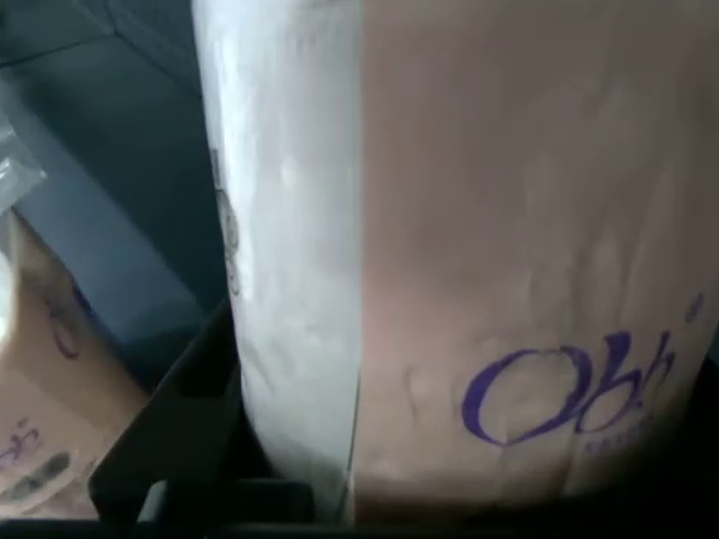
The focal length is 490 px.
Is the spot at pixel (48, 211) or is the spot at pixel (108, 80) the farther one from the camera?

spot at pixel (108, 80)

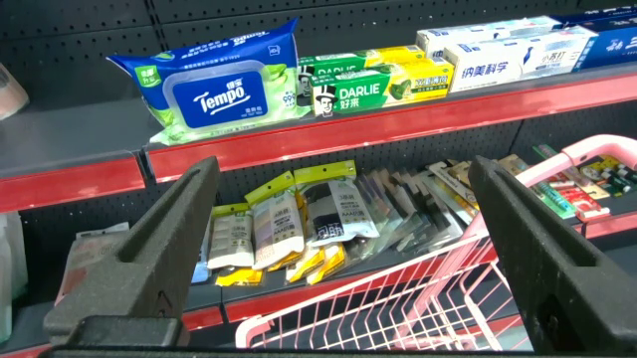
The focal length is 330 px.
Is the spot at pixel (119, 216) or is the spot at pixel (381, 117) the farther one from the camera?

spot at pixel (119, 216)

